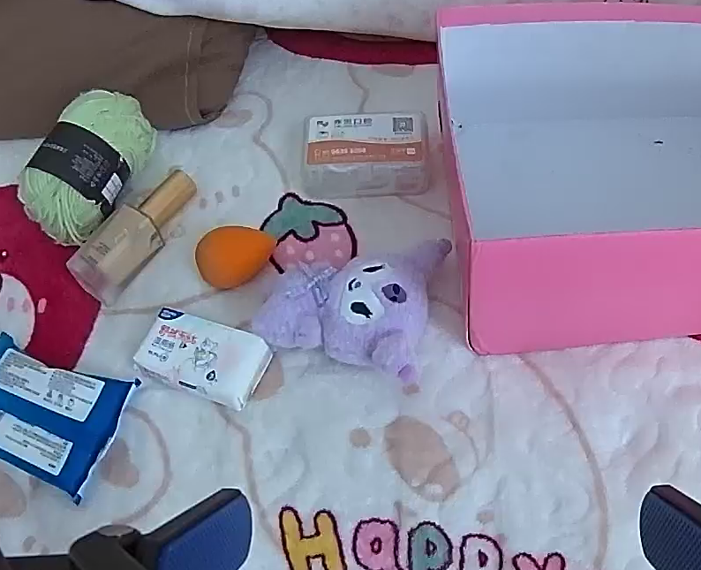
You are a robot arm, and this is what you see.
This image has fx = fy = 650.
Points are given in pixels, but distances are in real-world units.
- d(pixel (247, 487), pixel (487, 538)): 134 millimetres
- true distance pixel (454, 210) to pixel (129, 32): 325 millimetres
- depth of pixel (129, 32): 497 millimetres
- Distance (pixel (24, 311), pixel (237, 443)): 207 millimetres
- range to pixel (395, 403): 369 millimetres
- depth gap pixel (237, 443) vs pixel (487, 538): 52 millimetres
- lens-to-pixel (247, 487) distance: 351 millimetres
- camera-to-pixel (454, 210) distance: 364 millimetres
